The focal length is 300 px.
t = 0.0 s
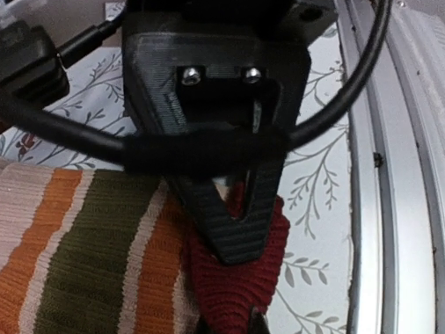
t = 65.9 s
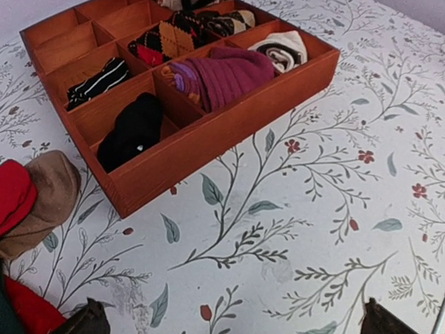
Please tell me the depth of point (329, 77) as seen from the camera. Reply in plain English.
It's about 12 in away.

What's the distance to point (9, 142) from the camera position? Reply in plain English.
It's about 11 in away.

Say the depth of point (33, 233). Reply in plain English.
8 in from the camera.

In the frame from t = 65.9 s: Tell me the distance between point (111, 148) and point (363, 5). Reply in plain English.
~22 in

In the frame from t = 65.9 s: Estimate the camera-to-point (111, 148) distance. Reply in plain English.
Somewhere near 9 in.

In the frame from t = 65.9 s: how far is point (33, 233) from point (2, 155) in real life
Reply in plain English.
Somewhere around 5 in.

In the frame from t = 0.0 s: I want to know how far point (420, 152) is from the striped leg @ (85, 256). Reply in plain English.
About 7 in, straight-line.

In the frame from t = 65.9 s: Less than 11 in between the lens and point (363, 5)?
no

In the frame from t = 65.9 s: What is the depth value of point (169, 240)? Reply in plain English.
Depth: 8 in.

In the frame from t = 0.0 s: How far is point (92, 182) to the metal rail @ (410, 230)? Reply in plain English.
Approximately 6 in.

